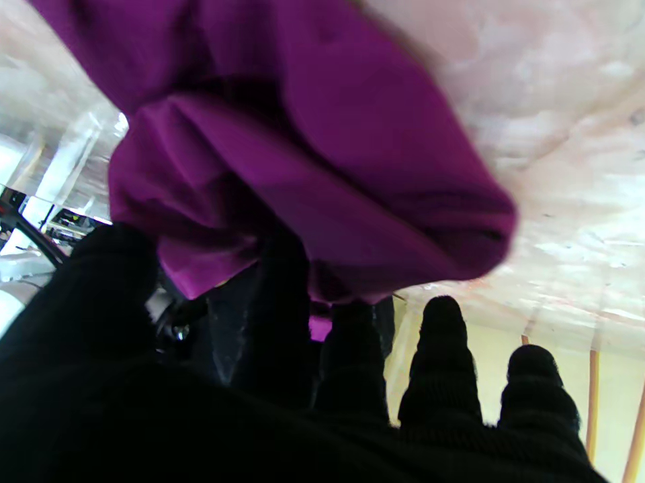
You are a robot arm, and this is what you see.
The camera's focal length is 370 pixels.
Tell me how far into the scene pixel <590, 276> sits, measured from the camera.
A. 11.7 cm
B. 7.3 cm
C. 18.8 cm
C

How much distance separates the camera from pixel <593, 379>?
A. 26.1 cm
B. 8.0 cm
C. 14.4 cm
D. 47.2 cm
D

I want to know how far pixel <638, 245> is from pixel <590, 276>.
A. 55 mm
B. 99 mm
A

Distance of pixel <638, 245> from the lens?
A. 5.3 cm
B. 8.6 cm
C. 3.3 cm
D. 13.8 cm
D

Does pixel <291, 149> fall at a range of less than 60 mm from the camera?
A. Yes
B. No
B

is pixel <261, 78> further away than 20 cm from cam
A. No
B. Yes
A

